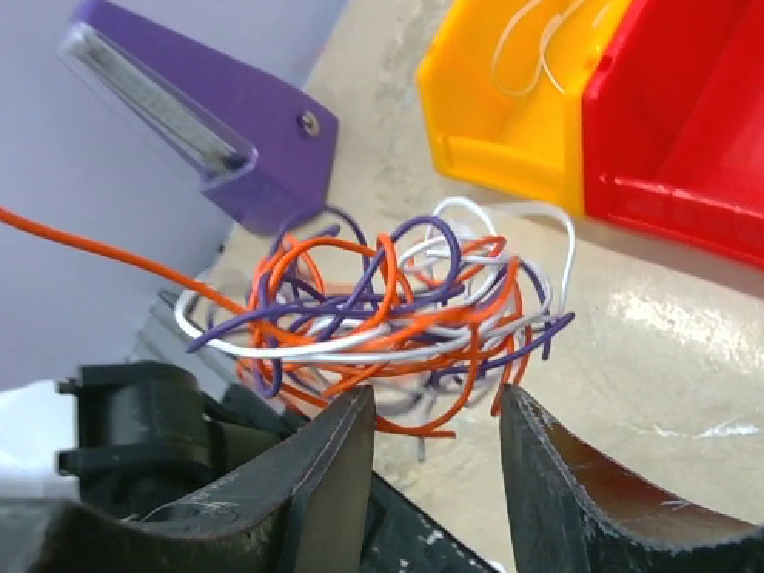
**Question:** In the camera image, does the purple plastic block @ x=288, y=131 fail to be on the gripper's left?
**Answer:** no

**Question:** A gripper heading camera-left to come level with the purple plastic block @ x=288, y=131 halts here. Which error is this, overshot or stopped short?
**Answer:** stopped short

